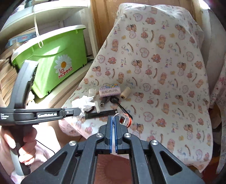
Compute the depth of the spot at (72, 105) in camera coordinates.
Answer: The camera is 20.4cm from the spot at (72, 105).
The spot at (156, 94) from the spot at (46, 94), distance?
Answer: About 49.7cm.
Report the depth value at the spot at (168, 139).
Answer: That's 17.0cm.
